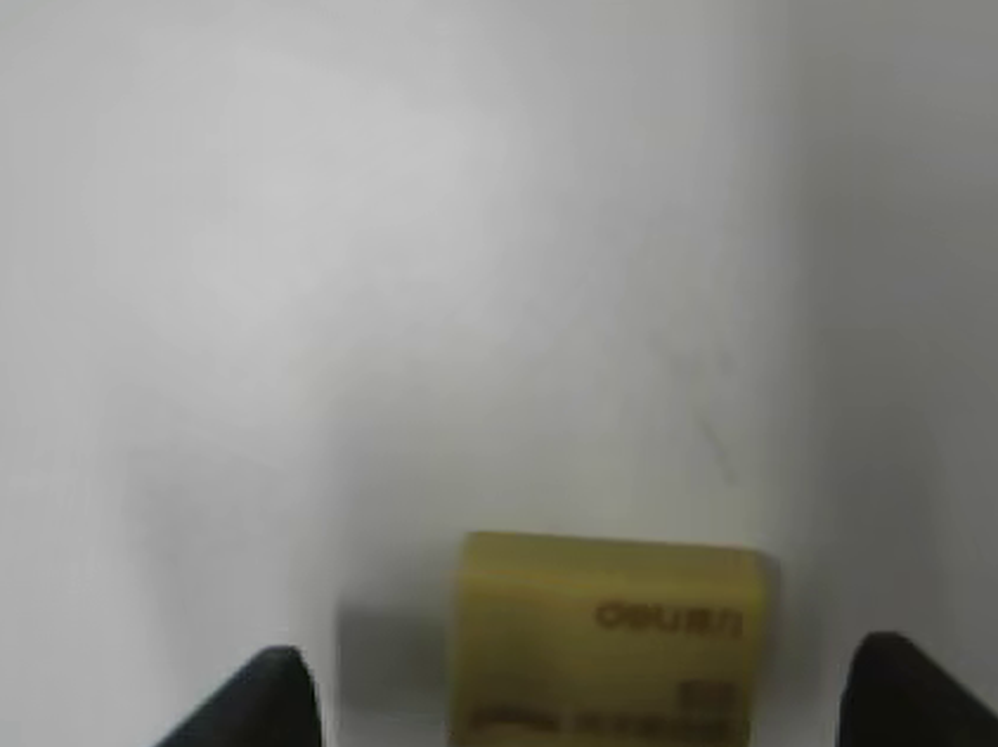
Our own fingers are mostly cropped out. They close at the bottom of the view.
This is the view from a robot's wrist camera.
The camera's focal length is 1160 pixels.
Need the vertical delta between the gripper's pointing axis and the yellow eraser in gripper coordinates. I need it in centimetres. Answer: up by 1.2
